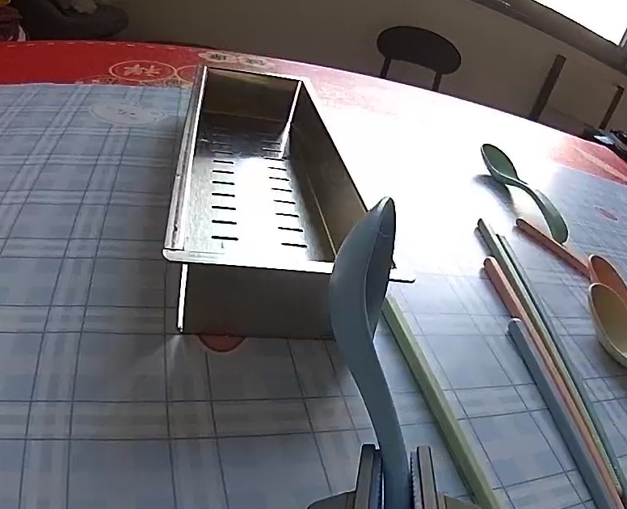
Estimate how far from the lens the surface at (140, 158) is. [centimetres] 31.4 centimetres.
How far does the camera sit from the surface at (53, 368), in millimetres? 164 millimetres.
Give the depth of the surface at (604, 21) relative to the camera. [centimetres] 157.4 centimetres.
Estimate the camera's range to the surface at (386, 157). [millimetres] 420 millimetres.
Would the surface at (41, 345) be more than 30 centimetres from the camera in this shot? No.
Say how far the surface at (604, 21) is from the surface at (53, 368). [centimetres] 210.4 centimetres.
